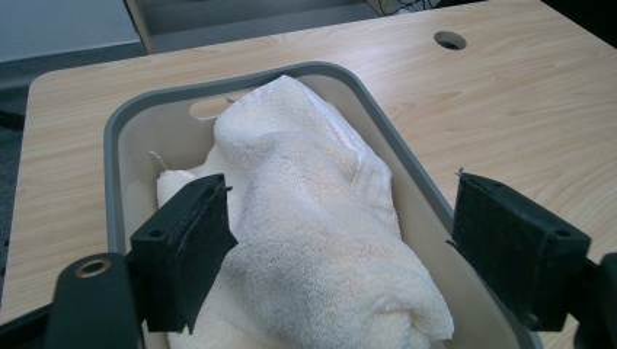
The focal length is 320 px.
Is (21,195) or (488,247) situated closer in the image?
(488,247)

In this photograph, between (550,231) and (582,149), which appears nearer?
(550,231)

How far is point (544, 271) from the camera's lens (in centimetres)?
6.8

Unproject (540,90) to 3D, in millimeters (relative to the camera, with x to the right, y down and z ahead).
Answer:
(307, -111, 414)

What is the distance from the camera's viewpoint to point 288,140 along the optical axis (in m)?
0.192

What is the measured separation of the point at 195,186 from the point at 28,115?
36.6 centimetres

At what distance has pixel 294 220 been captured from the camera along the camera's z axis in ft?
0.499

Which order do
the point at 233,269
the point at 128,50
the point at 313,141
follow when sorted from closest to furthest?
the point at 233,269, the point at 313,141, the point at 128,50

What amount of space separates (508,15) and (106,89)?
612mm

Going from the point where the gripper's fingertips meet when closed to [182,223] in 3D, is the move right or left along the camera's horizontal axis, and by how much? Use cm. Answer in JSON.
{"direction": "left", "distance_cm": 3.8}

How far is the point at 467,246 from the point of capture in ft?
0.303

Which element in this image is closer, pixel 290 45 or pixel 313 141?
pixel 313 141

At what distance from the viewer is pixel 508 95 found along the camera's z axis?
0.404 m

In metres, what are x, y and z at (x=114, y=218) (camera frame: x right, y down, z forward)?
(-0.109, 0.025, 0.176)

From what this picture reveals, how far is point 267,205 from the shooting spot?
0.161m

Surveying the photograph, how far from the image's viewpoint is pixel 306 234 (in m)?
0.146

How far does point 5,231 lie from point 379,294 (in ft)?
3.683

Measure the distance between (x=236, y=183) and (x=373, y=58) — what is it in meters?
0.300

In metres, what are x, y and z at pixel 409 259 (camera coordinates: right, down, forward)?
(0.048, 0.041, 0.151)

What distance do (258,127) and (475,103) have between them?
0.958 ft

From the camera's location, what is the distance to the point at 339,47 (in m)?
0.440

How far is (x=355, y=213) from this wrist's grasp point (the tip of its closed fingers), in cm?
5.5

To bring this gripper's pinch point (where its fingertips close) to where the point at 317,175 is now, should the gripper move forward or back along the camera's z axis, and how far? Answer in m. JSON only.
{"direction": "forward", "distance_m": 0.066}

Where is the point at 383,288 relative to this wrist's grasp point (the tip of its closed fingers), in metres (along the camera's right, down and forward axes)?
(0.021, 0.040, 0.018)

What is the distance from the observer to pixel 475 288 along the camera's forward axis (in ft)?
0.606

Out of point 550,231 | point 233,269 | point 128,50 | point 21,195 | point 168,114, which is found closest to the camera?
point 550,231
